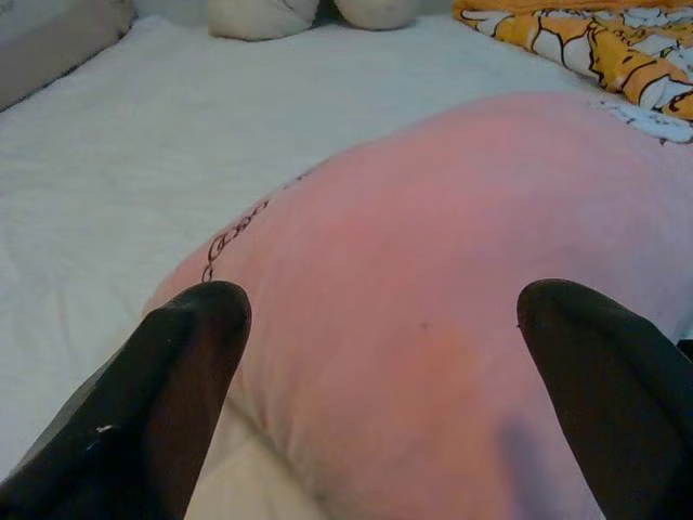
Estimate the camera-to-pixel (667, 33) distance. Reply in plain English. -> I'd say 83.4 cm.
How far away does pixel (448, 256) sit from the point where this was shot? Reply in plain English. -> The camera is 17.8 cm from pixel (448, 256).
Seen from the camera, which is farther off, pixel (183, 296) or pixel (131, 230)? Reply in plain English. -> It's pixel (131, 230).
